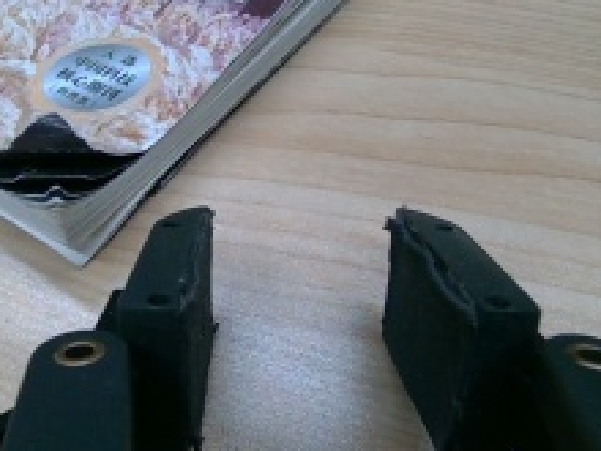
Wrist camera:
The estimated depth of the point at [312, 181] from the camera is 5.1 inches.
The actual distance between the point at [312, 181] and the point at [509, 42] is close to 2.9 inches.
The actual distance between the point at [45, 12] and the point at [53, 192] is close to 2.7 inches.
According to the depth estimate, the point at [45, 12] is 5.7 inches from the camera.
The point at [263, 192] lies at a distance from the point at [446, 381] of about 2.6 inches.
